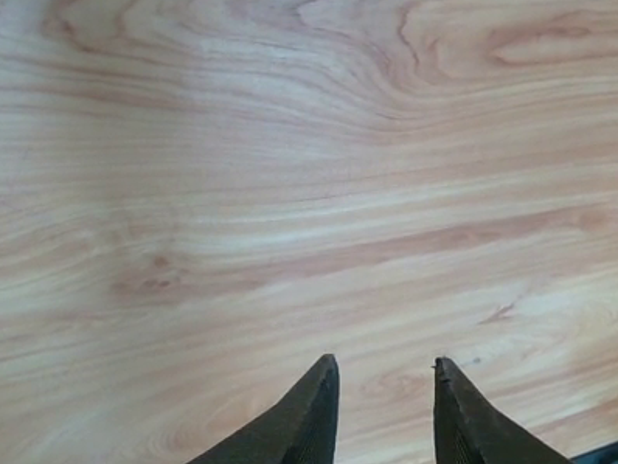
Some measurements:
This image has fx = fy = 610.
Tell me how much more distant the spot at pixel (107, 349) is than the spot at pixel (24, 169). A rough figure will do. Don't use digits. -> Five centimetres
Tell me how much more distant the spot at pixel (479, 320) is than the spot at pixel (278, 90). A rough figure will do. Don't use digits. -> Eleven centimetres
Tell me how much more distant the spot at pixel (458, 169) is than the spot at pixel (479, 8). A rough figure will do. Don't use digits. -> Four centimetres
